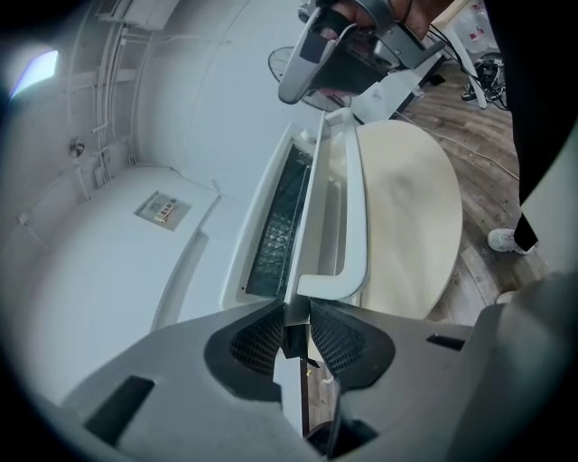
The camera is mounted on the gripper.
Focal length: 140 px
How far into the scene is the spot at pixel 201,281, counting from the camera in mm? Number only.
1169
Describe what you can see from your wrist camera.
A gripper with dark ridged pads points towards a white appliance with an open, curved door or lid, next to a pale rounded surface. The view is tilted, with white walls and pipes on the left and a wood-look floor on the right. At the top a hand holds another grey device, and someone's dark-clothed leg and white shoe are visible on the right.
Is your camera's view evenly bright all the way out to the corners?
No, the corners are dark.
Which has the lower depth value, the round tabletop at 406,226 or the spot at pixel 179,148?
round tabletop at 406,226
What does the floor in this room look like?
It is a greyish-brown floor with a wood-plank look.
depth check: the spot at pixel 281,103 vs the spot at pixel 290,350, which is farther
spot at pixel 281,103
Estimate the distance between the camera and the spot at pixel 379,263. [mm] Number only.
278
